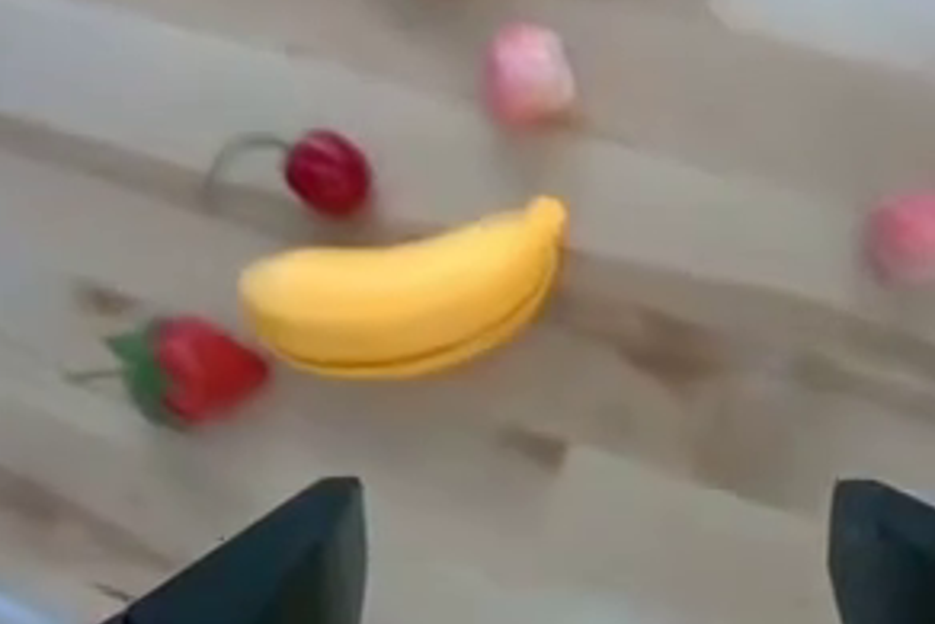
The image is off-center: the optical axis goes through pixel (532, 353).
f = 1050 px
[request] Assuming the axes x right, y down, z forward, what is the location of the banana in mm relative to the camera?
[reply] (-39, -9, 284)
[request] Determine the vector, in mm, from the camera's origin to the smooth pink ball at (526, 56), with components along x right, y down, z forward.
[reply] (0, -82, 296)
